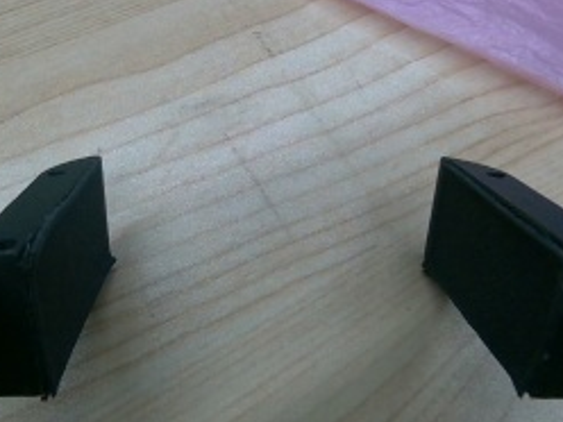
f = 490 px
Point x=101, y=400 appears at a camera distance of 9.1 centimeters.
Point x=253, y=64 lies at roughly 12.8 centimeters from the camera.
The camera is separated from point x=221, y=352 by 9.7 centimeters.
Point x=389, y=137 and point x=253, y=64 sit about 4.0 centimeters from each other.
